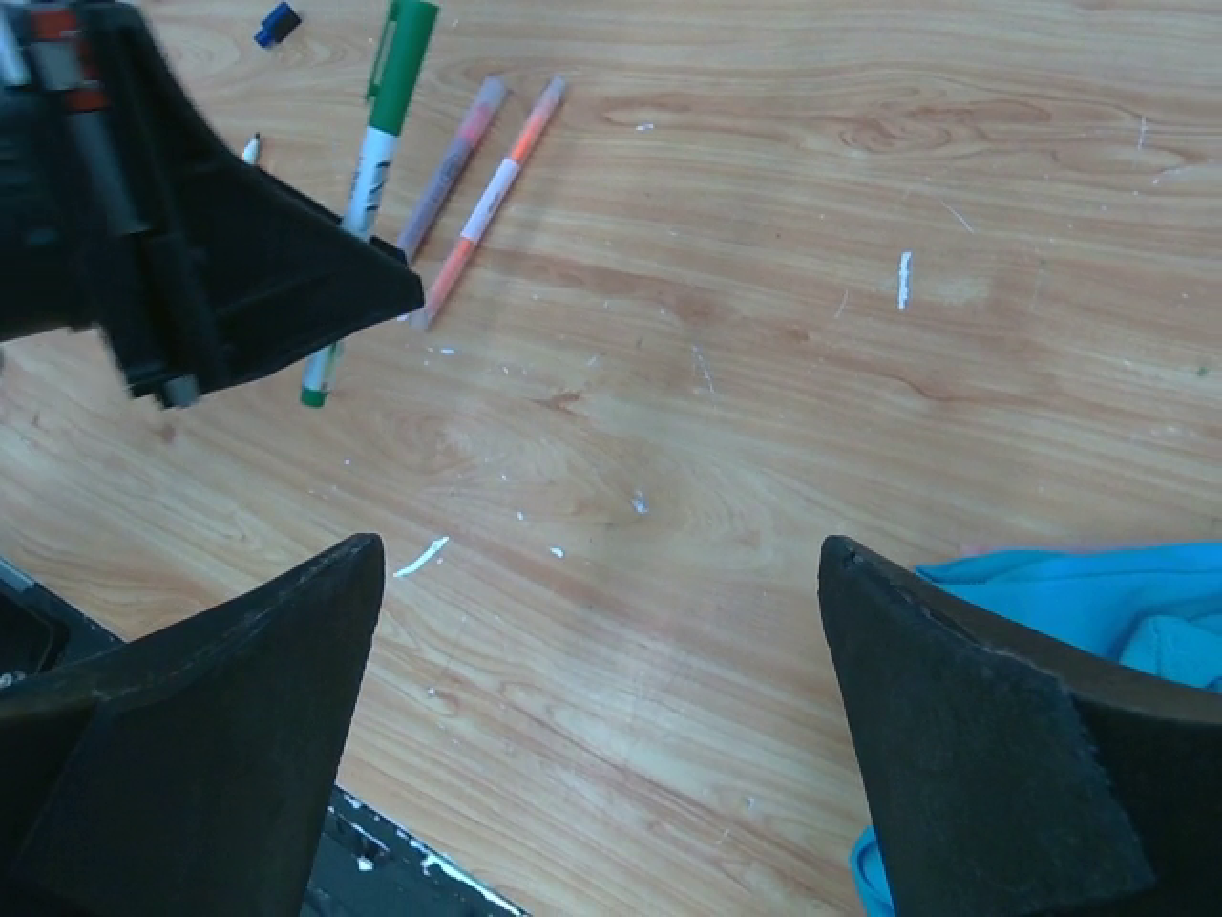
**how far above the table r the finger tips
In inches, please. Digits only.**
6.5

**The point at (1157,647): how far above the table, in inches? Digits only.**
1.6

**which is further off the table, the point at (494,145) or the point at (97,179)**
point at (97,179)

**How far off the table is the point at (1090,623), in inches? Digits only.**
1.2

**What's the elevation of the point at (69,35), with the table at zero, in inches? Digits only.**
8.7

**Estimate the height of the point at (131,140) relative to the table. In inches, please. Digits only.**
8.0

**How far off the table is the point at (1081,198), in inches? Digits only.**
0.0

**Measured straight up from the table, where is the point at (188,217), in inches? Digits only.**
7.1

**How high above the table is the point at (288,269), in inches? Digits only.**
5.8

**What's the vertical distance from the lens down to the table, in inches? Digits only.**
11.8

